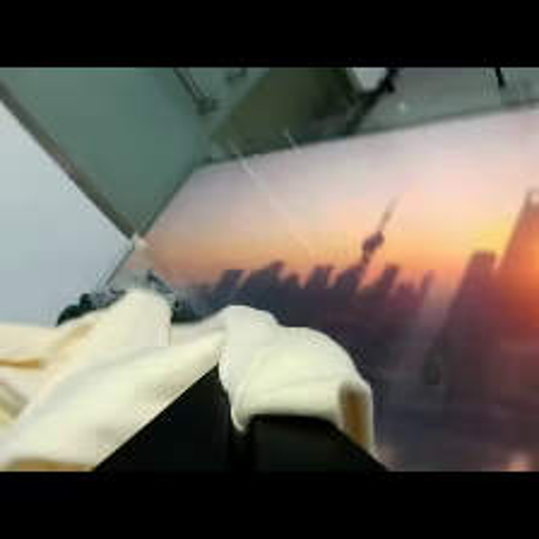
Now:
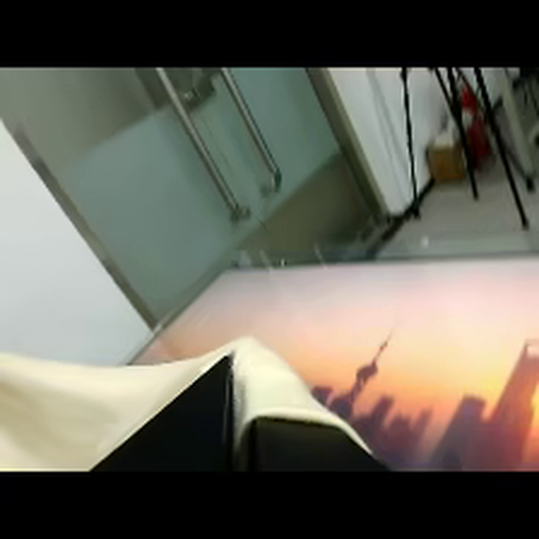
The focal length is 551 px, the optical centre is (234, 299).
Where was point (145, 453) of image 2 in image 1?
on the gripper
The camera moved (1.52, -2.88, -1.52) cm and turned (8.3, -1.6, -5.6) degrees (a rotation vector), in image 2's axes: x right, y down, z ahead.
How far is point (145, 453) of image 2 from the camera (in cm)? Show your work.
Match in image 1: it moves with the camera, so can't triangulate
Depth by eye ≈ 12.7 cm
